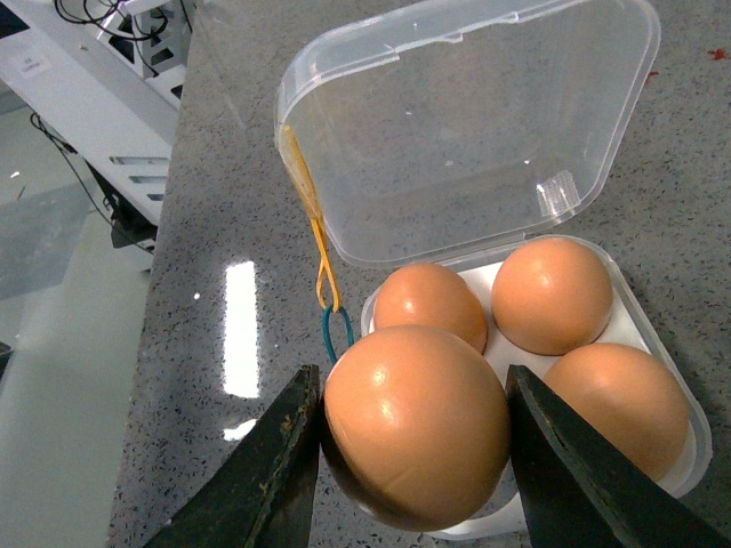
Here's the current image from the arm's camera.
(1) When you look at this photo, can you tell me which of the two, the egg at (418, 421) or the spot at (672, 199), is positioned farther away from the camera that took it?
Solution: spot at (672, 199)
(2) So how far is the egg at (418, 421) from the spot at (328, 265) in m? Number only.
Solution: 0.084
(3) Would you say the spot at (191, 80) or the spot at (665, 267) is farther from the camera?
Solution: spot at (191, 80)
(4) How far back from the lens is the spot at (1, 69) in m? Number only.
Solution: 1.095
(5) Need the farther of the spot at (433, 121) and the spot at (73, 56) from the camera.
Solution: spot at (73, 56)
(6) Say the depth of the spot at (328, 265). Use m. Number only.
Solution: 0.156
